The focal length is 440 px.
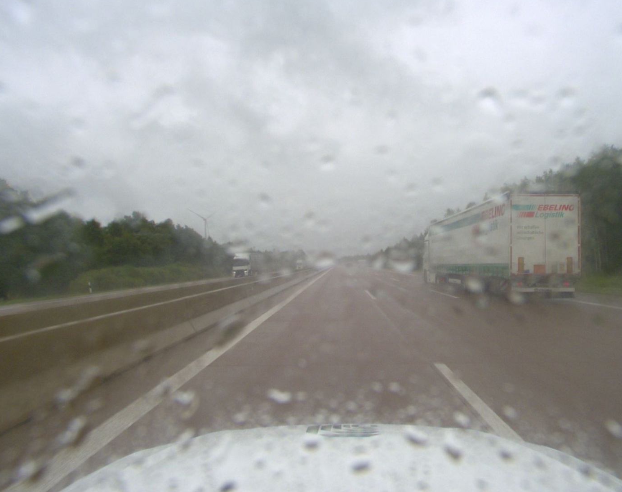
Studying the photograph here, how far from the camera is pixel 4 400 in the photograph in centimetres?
424

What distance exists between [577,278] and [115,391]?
14.2m

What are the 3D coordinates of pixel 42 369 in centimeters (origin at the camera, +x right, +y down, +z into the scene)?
(-290, 134, 489)

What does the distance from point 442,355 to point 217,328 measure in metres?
5.66

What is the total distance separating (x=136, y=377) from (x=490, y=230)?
480 inches

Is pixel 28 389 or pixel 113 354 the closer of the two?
pixel 28 389

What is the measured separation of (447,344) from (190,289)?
11041 millimetres

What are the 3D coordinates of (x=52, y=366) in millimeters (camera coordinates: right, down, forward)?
(-2909, 1351, 5093)

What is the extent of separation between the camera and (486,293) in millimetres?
15461

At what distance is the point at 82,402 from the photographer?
5043mm

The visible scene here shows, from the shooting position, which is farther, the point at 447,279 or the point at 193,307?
the point at 447,279

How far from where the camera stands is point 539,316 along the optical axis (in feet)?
37.5

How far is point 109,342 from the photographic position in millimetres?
6324

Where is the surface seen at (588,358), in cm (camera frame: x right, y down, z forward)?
(430, 172, 643)

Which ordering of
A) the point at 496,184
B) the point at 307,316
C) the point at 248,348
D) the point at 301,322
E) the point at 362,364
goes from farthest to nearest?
the point at 496,184, the point at 307,316, the point at 301,322, the point at 248,348, the point at 362,364

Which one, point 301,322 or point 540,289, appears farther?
point 540,289

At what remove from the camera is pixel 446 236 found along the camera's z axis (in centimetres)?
2420

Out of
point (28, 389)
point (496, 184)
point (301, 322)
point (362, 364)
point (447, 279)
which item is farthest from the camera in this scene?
point (447, 279)

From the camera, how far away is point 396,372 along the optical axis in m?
5.94

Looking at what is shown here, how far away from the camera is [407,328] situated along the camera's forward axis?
32.8ft

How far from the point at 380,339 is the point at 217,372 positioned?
361 centimetres

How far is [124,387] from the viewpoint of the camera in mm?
5549

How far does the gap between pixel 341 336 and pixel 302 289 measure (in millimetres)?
16787
